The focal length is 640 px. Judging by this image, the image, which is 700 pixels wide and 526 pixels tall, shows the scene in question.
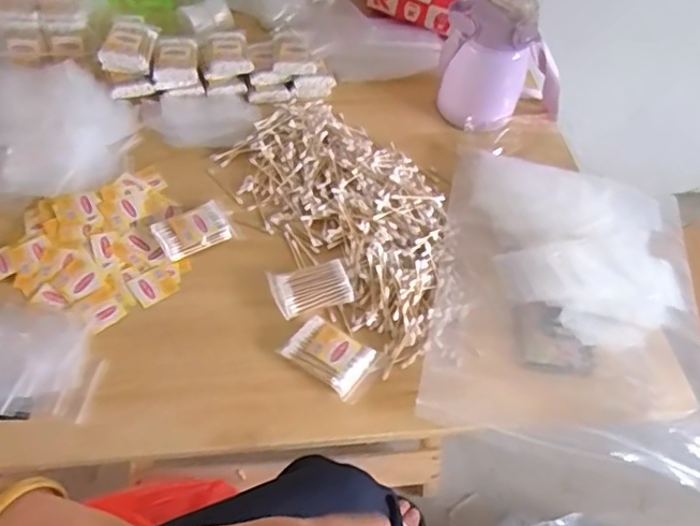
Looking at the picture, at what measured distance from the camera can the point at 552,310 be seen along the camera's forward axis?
67.4cm

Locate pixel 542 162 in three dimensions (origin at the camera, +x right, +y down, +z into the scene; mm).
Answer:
(250, -130, 841)

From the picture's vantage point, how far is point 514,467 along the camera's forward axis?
3.637 ft

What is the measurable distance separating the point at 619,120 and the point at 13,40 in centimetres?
123.1

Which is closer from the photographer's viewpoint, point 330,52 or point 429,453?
point 330,52

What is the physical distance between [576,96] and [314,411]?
1103mm

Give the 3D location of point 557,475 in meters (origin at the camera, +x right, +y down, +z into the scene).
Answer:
(0.362, 0.369, 1.132)

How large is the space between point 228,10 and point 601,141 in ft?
3.083

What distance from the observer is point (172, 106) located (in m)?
0.832

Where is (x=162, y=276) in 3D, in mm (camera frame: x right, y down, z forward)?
(-201, 14, 681)

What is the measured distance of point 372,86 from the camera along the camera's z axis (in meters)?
0.908

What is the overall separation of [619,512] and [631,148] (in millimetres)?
818

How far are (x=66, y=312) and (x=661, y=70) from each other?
133.2 cm

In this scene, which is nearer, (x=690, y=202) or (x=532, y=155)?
(x=532, y=155)

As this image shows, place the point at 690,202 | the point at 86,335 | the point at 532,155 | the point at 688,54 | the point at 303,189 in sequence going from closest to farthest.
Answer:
the point at 86,335, the point at 303,189, the point at 532,155, the point at 688,54, the point at 690,202

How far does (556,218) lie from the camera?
0.739m

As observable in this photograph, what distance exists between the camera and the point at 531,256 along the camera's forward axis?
706 mm

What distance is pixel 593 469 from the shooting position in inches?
44.80

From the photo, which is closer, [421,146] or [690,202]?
[421,146]

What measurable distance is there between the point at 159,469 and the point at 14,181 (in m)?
0.403

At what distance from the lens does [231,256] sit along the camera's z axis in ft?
2.309

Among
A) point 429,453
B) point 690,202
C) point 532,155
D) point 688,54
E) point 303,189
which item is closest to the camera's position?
point 303,189

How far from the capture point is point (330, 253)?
2.368ft
